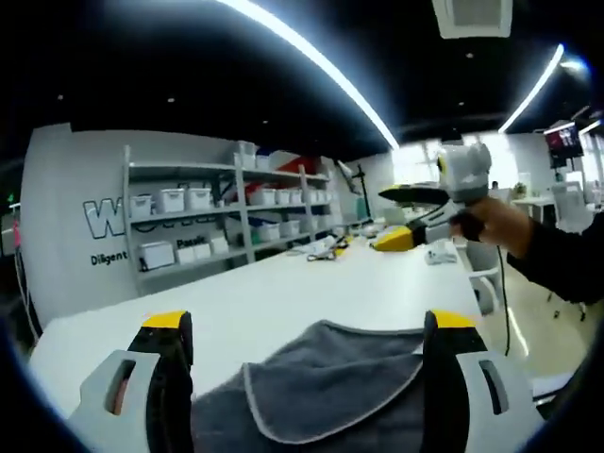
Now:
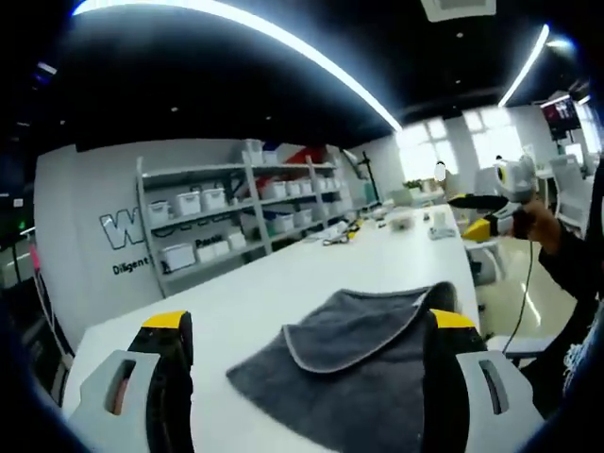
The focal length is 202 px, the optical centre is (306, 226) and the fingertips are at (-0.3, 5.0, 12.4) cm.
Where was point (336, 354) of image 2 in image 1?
[311, 416]
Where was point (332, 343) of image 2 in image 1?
[307, 399]
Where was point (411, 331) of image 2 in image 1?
[410, 393]
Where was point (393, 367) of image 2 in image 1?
[387, 437]
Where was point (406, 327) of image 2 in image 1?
[404, 387]
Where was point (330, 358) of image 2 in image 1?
[302, 422]
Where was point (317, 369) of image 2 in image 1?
[284, 438]
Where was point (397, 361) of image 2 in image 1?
[393, 430]
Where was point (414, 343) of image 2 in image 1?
[414, 407]
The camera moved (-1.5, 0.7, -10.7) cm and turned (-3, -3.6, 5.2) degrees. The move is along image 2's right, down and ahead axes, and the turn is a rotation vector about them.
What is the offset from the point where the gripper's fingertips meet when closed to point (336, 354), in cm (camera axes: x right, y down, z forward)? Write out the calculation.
Match in image 1: (311, 416)
Lens distortion: too large to triangulate
Depth by eye ≈ 26.7 cm
Right of the camera ≈ 4.8 cm
Down from the camera ≈ 20.0 cm
Offset = (right, down, depth) - fingertips = (4.8, 20.0, 26.7) - (-0.3, 5.0, 12.4) = (5.1, 15.0, 14.3) cm
Is that point where the fingertips would close? no
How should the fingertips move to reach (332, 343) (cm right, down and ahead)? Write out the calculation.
Match in image 1: (307, 399)
Lens distortion: too large to triangulate
Depth by eye ≈ 29.8 cm
Right of the camera ≈ 4.5 cm
Down from the camera ≈ 20.0 cm
Offset = (right, down, depth) - fingertips = (4.5, 20.0, 29.8) - (-0.3, 5.0, 12.4) = (4.8, 15.0, 17.4) cm
Is that point where the fingertips would close? no
